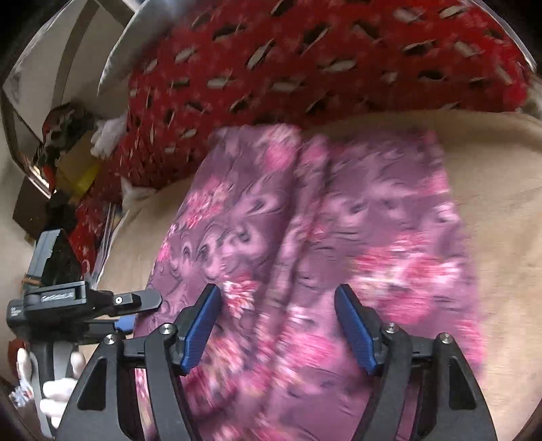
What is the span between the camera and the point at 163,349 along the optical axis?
0.062 meters

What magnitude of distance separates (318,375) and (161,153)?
498 millimetres

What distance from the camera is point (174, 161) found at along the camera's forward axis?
1.381 feet

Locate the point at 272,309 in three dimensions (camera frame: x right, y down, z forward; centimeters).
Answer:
(-0.1, 4.5, 11.6)

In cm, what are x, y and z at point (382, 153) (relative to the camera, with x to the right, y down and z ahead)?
(8.7, -6.3, 14.4)

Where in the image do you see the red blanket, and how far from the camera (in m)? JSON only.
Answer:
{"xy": [305, 61], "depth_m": 0.197}

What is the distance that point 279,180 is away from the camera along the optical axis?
14.2 cm

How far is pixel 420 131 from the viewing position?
0.443ft

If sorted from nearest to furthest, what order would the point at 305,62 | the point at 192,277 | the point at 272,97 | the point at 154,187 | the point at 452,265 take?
the point at 452,265, the point at 192,277, the point at 305,62, the point at 272,97, the point at 154,187

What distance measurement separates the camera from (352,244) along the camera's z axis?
12.1 centimetres

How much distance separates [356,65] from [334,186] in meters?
0.180

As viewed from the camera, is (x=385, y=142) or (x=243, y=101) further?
(x=243, y=101)

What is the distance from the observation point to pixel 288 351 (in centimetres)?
10.4

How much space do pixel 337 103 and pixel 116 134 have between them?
612 mm

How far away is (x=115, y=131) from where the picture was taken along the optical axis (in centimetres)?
43.6

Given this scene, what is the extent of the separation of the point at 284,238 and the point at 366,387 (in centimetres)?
10.3

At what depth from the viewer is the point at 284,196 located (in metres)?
0.137

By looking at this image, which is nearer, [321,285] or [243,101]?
[321,285]
